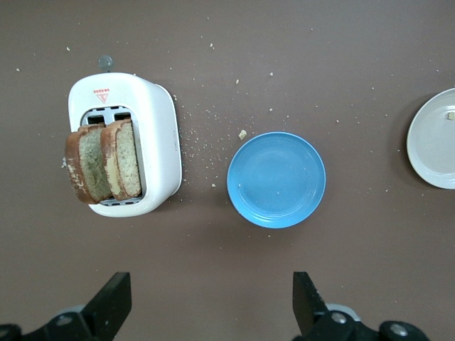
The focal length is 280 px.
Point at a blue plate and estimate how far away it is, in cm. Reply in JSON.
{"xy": [277, 172], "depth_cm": 56.9}
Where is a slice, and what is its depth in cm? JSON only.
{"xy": [117, 136], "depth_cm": 35.0}
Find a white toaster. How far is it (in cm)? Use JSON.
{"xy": [108, 97], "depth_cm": 40.1}
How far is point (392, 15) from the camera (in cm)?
51.8
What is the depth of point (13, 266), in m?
0.63
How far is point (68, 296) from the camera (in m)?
0.64
